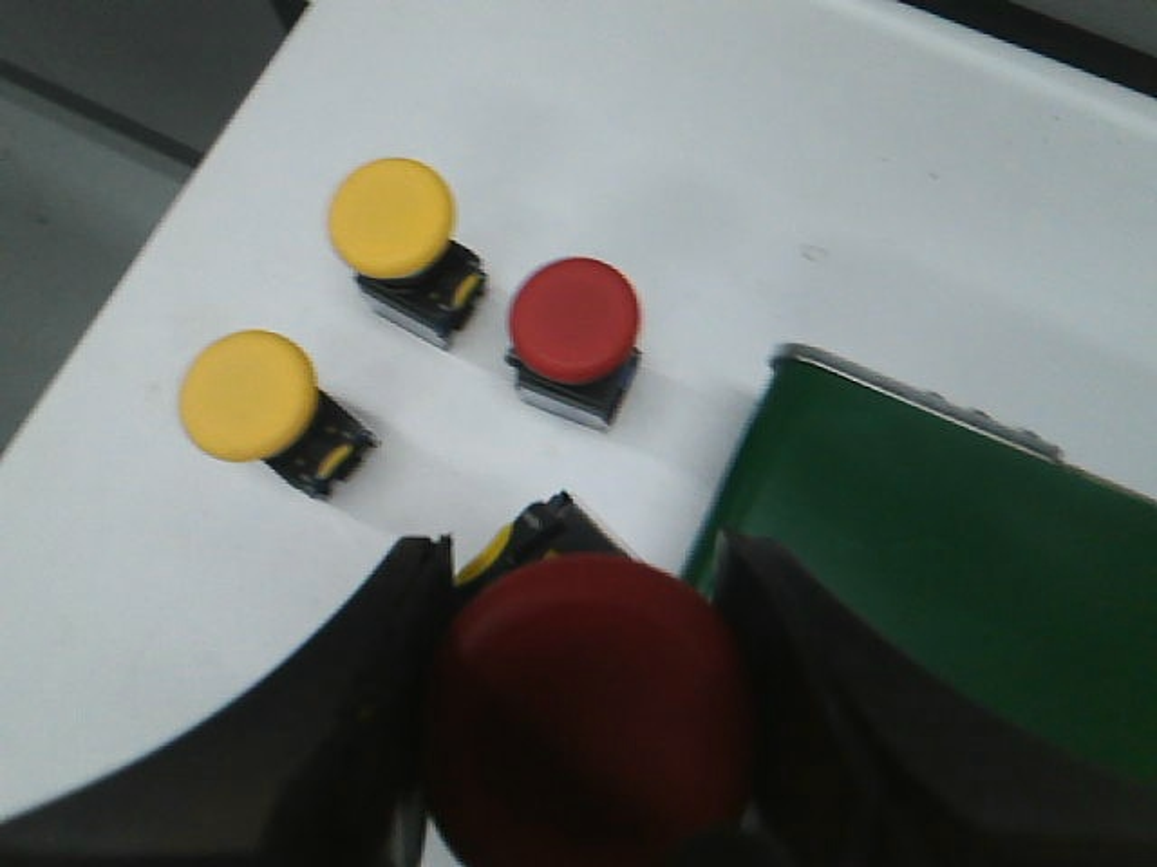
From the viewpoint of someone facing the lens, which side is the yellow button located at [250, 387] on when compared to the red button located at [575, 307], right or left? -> right
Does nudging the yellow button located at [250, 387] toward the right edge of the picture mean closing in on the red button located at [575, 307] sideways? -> yes
